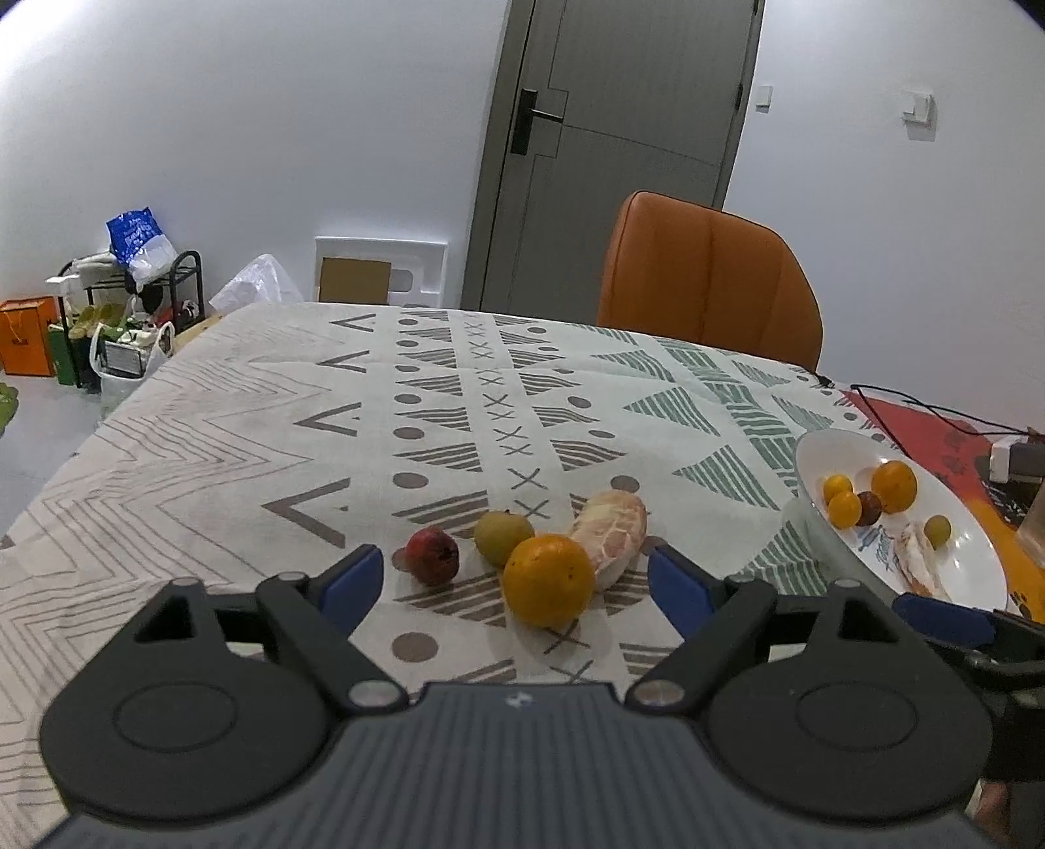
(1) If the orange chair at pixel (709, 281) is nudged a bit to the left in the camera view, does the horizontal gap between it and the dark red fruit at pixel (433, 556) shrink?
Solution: Yes
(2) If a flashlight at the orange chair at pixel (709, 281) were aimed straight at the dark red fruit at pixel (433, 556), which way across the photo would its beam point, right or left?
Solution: Left
